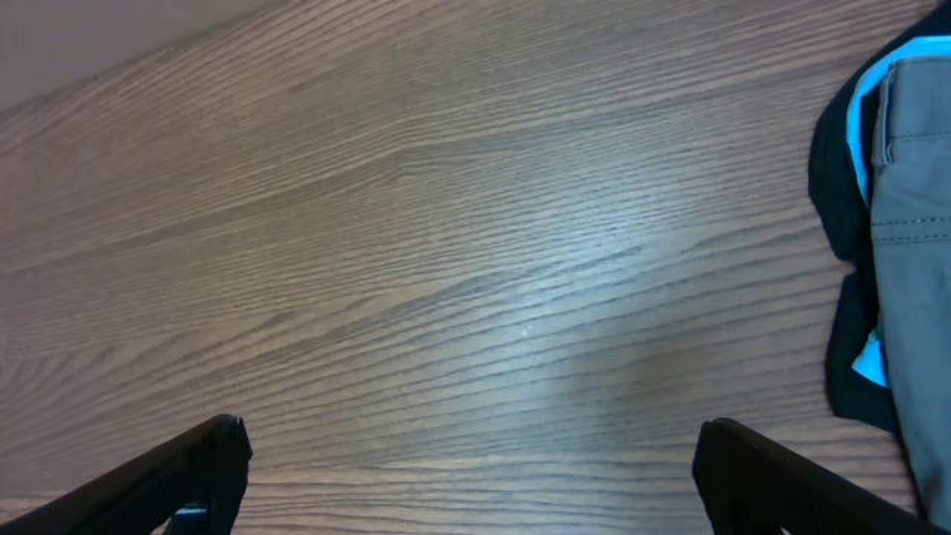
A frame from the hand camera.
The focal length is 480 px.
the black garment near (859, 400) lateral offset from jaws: right: 21cm
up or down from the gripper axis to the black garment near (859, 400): down
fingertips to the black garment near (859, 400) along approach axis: 13cm
